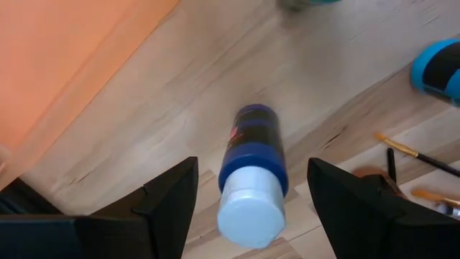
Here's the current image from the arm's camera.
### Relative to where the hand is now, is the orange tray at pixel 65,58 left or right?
left

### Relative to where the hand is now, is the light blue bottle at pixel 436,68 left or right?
right

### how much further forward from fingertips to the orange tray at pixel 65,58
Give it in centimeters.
8.4

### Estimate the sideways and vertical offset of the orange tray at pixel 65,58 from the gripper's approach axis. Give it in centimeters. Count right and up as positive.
-13.5, 4.8

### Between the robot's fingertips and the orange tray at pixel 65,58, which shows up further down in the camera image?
the robot's fingertips

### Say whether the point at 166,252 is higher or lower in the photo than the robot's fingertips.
lower

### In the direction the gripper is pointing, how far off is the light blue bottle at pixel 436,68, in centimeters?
3.8

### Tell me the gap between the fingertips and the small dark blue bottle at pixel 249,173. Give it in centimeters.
1.4

